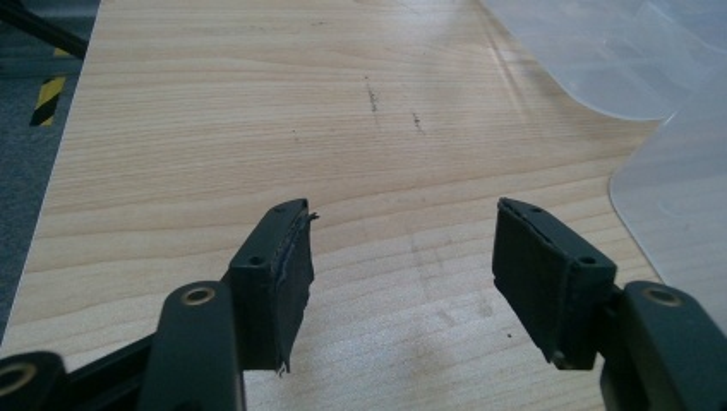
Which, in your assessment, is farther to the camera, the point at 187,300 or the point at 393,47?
the point at 393,47

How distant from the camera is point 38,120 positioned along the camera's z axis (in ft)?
3.10

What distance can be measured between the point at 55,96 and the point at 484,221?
4.094 feet

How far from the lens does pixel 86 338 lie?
12.7cm

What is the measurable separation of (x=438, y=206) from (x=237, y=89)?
125mm

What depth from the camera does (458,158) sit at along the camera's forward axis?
0.19 metres

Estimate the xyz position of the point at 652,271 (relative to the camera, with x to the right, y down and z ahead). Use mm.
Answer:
(127, 29, 162)

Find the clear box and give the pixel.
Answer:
(678, 187)

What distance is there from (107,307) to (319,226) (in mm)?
83

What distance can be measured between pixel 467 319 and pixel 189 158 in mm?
142

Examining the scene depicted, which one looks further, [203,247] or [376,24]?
[376,24]

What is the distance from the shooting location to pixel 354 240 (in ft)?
0.52

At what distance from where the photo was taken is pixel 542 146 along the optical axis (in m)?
0.20

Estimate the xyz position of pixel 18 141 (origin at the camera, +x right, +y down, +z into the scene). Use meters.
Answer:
(-0.848, -0.159, 0.907)

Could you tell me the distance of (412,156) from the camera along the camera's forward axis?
18.7 cm

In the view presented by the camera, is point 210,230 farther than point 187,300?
Yes

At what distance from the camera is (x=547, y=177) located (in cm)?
18.7

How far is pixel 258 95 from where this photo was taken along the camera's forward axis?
20.2cm
